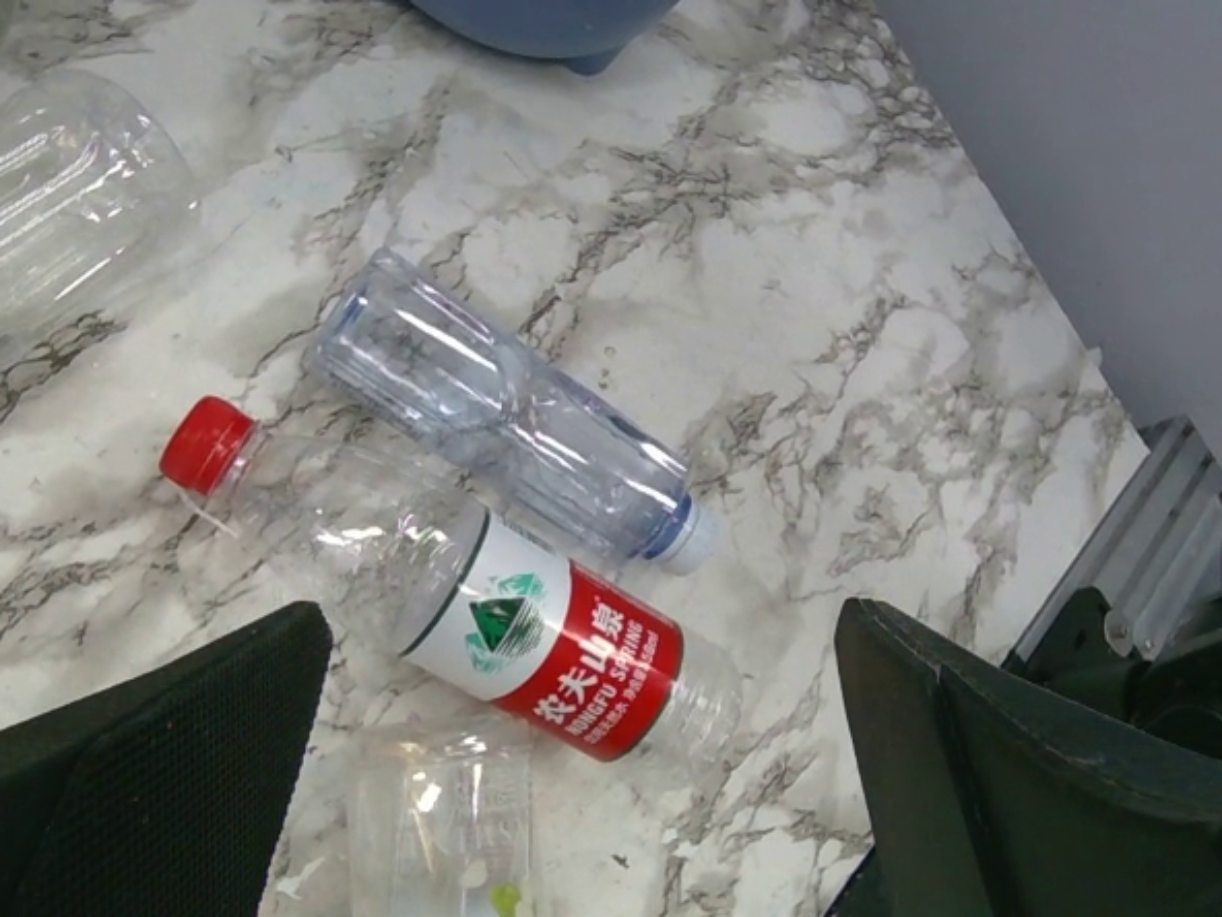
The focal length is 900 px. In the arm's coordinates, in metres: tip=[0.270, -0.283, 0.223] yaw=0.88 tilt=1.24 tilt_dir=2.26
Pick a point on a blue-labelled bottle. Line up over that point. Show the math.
Blue-labelled bottle: at (442, 868)
Going straight down, the gripper lands at: (317, 715)
Gap right in the picture ≈ 0.031 m
Gap up in the picture ≈ -0.050 m
Picture right, in the arm's axes = (cos(yaw), sin(yaw)) = (cos(0.88), sin(0.88)) = (0.637, 0.771)
Picture up, in the arm's axes = (-sin(yaw), cos(yaw)) = (-0.771, 0.637)
Move = gap right * picture right + gap up * picture up = 0.031 * (0.637, 0.771) + (-0.050) * (-0.771, 0.637) = (0.058, -0.008) m
Target = tip + move = (0.270, -0.283) + (0.058, -0.008) = (0.328, -0.291) m
Length of the move = sqrt(0.058^2 + (-0.008)^2) = 0.059 m
Already lined up (within 0.02 m)? 0.059 >= 0.02, so no
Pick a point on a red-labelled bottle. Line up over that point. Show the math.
Red-labelled bottle: at (545, 630)
Going straight down, the gripper lands at: (317, 715)
Gap right in the picture ≈ 0.063 m
Gap up in the picture ≈ 0.027 m
Picture right, in the arm's axes = (cos(yaw), sin(yaw)) = (cos(0.88), sin(0.88)) = (0.637, 0.771)
Picture up, in the arm's axes = (-sin(yaw), cos(yaw)) = (-0.771, 0.637)
Move = gap right * picture right + gap up * picture up = 0.063 * (0.637, 0.771) + 0.027 * (-0.771, 0.637) = (0.019, 0.066) m
Target = tip + move = (0.270, -0.283) + (0.019, 0.066) = (0.289, -0.217) m
Length of the move = sqrt(0.019^2 + 0.066^2) = 0.069 m
Already lined up (within 0.02 m)? 0.069 >= 0.02, so no
